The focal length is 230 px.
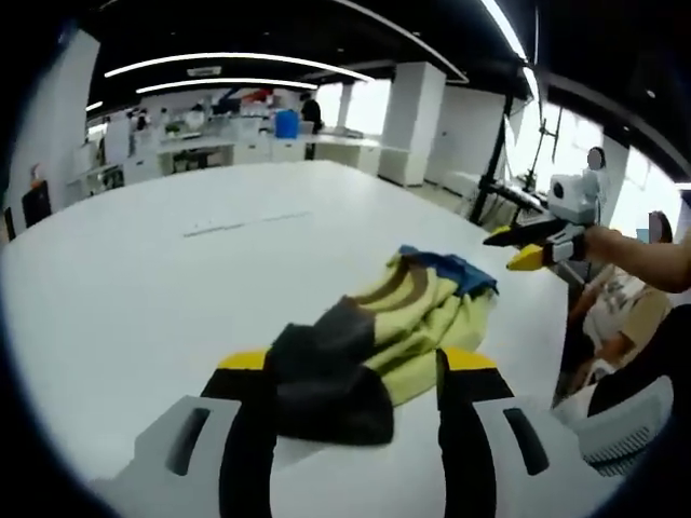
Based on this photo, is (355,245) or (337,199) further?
(337,199)

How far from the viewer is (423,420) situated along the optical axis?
162 millimetres

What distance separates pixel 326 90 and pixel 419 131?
11.031ft

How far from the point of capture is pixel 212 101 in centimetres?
380.0

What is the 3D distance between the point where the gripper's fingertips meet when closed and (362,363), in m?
0.083

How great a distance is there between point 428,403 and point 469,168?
4.695m

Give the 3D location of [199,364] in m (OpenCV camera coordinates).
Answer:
(-0.154, 0.108, 0.168)

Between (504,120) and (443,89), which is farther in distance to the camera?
(443,89)

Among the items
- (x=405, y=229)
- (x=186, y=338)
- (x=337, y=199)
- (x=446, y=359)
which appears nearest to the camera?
(x=446, y=359)

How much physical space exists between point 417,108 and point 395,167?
124.0 cm

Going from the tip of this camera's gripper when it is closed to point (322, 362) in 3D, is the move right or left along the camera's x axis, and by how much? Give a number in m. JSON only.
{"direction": "left", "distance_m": 0.026}

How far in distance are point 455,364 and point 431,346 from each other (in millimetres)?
164

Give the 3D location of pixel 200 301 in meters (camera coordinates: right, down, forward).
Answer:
(-0.193, 0.059, 0.234)

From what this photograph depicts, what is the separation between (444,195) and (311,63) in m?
4.038

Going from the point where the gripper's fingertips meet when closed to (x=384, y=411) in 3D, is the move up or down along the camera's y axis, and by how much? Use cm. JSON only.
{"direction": "down", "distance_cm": 8.4}

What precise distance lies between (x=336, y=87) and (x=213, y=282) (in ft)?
21.456

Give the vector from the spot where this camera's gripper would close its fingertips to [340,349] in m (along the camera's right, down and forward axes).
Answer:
(-0.011, 0.035, 0.070)

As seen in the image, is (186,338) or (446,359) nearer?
(446,359)

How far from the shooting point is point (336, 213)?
527 millimetres

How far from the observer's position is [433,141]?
13.200ft

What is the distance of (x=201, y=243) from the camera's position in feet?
1.102

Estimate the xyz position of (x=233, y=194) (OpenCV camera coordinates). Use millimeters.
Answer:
(-328, -162, 541)

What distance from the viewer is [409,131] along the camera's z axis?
370.1 centimetres

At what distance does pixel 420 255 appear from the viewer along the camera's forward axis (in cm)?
33.7

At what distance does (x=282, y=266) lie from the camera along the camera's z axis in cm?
32.7

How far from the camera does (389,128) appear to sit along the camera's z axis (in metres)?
4.020

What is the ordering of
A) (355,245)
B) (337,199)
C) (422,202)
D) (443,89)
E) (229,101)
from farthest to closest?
(229,101)
(443,89)
(422,202)
(337,199)
(355,245)
